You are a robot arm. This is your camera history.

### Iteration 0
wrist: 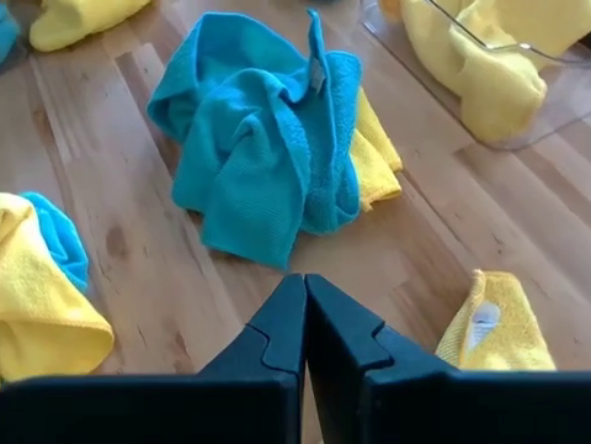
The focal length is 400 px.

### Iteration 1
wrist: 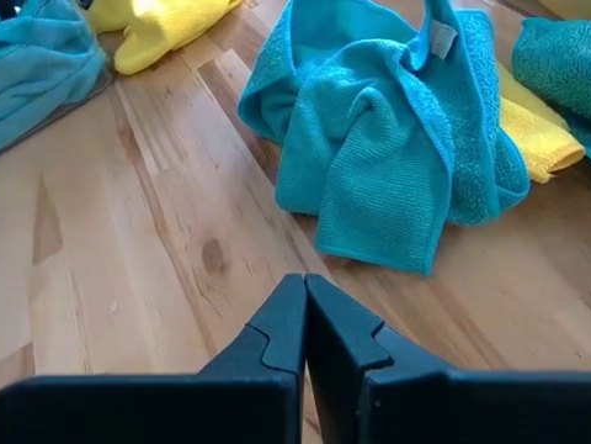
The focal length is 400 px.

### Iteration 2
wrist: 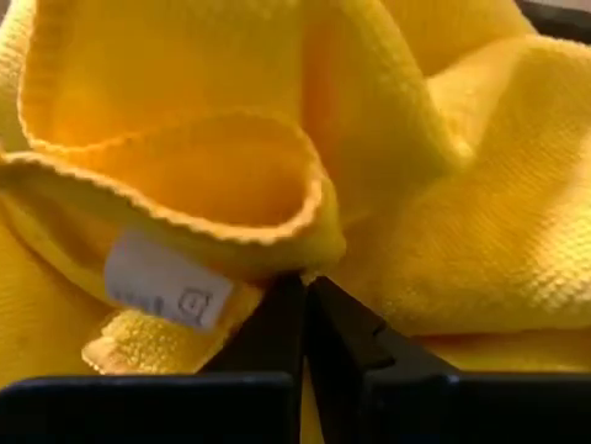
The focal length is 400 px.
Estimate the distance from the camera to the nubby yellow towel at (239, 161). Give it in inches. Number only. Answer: 3.8
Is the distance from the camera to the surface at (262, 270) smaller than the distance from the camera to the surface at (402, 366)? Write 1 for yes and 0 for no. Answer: 0
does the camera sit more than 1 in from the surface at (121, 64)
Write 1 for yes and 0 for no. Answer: 1
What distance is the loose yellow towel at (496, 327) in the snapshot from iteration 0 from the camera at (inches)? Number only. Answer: 10.7
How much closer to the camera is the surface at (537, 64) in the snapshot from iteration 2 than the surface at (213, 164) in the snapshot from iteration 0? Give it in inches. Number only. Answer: 7.5
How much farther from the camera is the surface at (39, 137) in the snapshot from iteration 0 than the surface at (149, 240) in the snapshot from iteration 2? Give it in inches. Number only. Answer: 11.7
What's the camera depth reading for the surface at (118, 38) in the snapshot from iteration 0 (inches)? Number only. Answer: 17.6
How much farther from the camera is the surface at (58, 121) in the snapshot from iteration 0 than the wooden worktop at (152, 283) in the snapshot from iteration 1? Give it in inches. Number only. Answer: 4.1
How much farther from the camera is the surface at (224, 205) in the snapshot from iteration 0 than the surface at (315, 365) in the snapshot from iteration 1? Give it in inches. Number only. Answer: 8.1
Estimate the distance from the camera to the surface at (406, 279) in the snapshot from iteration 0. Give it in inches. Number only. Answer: 12.0
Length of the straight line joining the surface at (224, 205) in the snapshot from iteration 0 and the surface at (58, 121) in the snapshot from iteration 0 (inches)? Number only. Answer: 9.2
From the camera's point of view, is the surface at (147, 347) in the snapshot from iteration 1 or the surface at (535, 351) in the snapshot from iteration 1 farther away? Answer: surface at (147, 347) in the snapshot from iteration 1
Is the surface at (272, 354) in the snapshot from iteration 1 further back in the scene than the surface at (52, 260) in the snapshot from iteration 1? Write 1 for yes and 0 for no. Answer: 0
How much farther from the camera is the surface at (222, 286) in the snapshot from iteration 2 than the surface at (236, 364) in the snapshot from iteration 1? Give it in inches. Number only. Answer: 1.3
